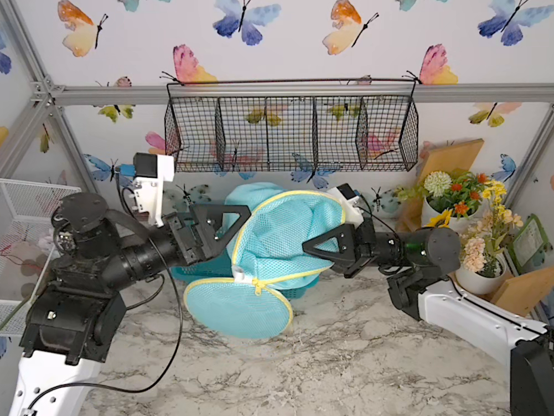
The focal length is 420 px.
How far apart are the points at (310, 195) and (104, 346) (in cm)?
33.0
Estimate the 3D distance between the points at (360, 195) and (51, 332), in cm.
50.1
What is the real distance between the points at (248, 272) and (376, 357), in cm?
50.9
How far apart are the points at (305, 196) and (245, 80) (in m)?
0.430
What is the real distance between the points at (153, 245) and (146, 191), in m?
0.070
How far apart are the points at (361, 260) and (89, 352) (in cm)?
37.9
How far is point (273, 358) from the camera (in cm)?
95.5
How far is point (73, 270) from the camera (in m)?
0.435
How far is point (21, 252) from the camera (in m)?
0.761
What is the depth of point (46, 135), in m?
0.994
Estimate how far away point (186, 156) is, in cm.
100.9
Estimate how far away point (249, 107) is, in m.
0.964
